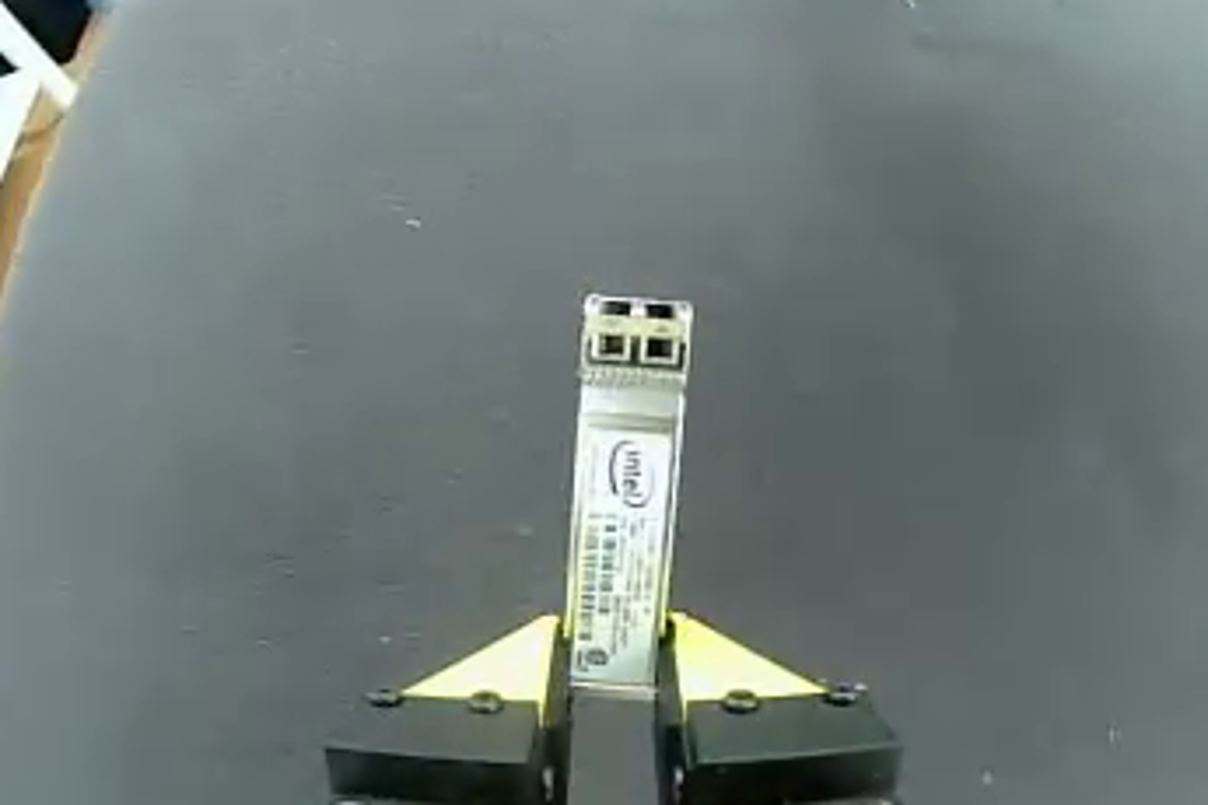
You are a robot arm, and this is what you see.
[request] What's the depth to the optical module? Spell it out.
[reply] ten centimetres
[request] The optical module less wide than 3 centimetres? Reply YES or NO.
[reply] YES
